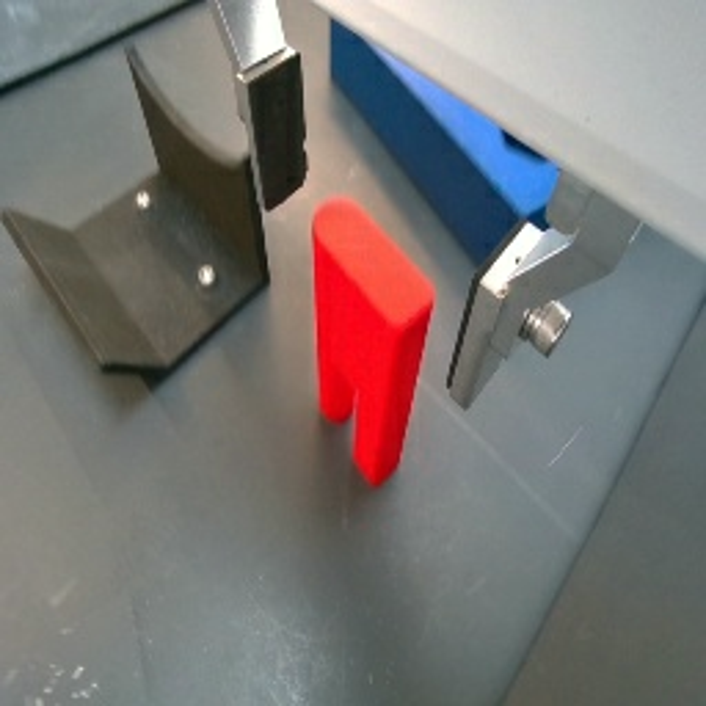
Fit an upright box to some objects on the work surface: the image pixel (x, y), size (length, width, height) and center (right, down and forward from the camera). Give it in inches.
- red plastic block: [373, 304], [2.1, 0.9, 4.0], [0.2, 0.2, 7.6] in

